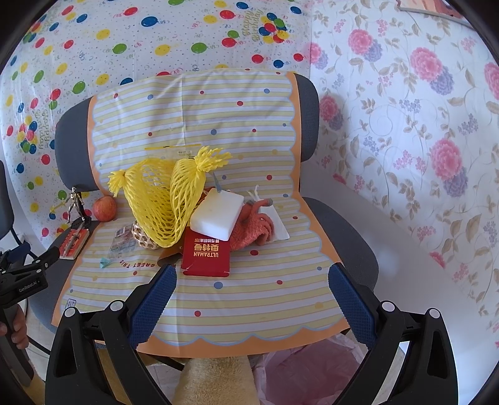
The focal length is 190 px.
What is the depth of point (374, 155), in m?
0.531
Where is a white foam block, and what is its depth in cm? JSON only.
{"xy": [217, 217], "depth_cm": 31.4}
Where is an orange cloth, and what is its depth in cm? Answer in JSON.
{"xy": [253, 231], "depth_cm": 34.2}
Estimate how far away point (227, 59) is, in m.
0.505
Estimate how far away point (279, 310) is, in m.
0.261
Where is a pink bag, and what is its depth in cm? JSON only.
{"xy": [299, 371], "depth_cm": 37.6}
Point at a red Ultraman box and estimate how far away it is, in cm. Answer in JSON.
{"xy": [206, 255], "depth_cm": 30.7}
